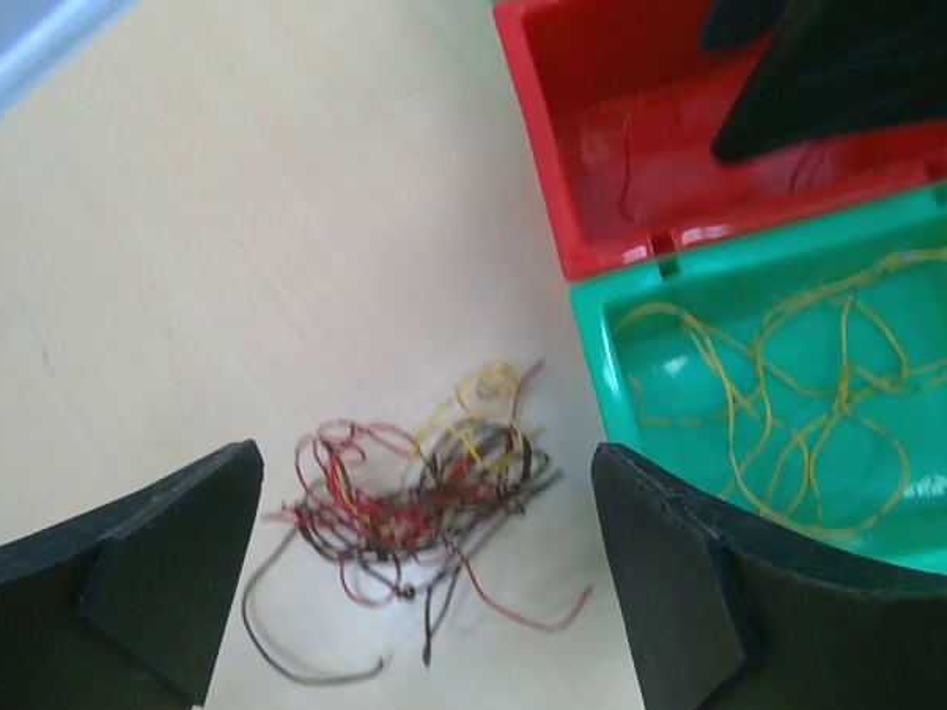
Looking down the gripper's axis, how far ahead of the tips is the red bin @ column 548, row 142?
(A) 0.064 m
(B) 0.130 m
(B) 0.130 m
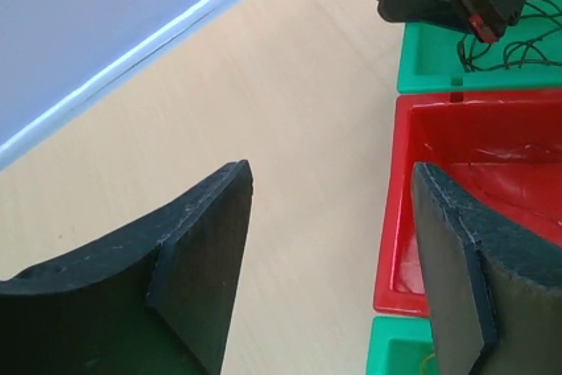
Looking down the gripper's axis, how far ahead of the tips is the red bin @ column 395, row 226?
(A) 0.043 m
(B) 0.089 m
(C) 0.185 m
(A) 0.043 m
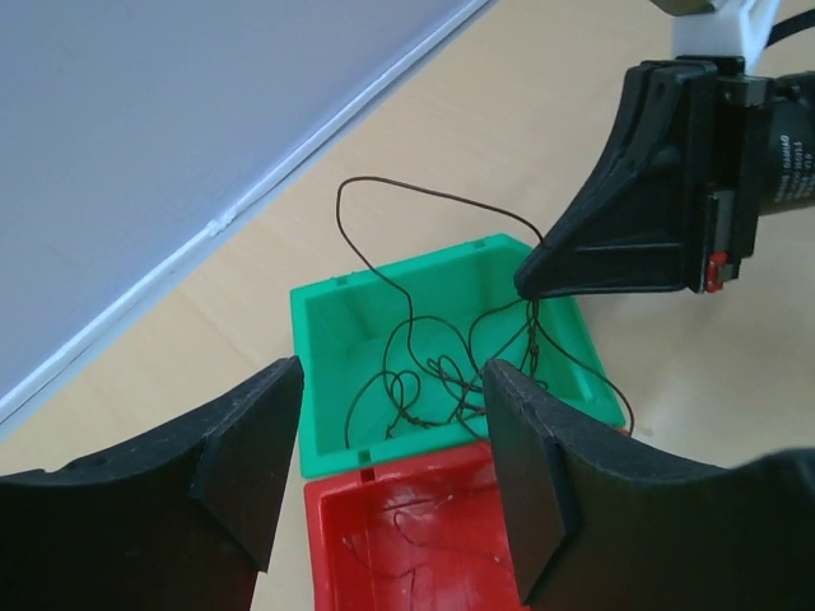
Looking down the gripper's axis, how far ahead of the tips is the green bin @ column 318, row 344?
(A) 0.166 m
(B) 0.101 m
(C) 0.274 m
(B) 0.101 m
